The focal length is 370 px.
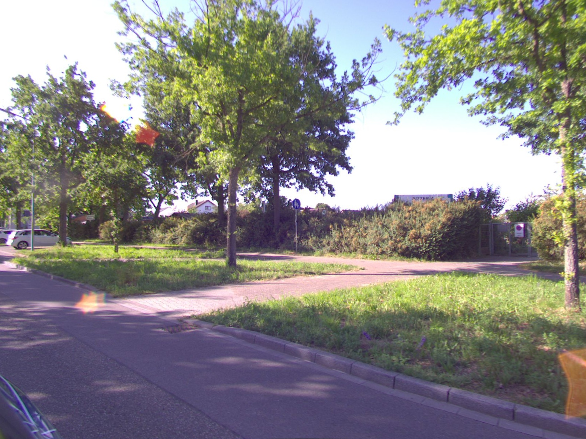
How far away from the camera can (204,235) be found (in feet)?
91.4

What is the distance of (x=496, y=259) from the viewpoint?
16.3m

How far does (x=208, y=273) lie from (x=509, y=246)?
1723 centimetres

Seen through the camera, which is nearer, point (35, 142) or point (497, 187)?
point (497, 187)

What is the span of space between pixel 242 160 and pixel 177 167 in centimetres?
1555

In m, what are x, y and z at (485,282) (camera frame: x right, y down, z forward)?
(4.79, 1.53, 8.91)

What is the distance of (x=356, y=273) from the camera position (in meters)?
12.0

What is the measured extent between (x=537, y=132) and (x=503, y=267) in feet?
15.5

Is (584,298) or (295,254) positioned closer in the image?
(584,298)

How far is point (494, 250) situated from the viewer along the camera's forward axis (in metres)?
18.2

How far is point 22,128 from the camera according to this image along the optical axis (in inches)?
999

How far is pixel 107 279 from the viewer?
9987mm

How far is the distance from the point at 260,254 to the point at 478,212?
11549 mm

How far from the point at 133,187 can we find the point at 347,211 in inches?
464

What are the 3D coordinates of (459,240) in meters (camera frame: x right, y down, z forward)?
(7.43, 0.90, 16.03)

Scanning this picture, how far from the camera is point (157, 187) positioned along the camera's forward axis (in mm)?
30385

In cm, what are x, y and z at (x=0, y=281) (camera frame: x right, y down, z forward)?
(-858, 179, 1114)

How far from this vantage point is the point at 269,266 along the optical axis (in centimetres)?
1319

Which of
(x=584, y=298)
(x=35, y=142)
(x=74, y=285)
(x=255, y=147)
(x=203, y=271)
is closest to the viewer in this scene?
(x=584, y=298)

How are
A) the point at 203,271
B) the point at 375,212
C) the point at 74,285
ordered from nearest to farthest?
1. the point at 74,285
2. the point at 203,271
3. the point at 375,212

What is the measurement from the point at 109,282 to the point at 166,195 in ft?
91.2

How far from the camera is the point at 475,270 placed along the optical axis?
12123mm

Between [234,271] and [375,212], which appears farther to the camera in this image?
[375,212]
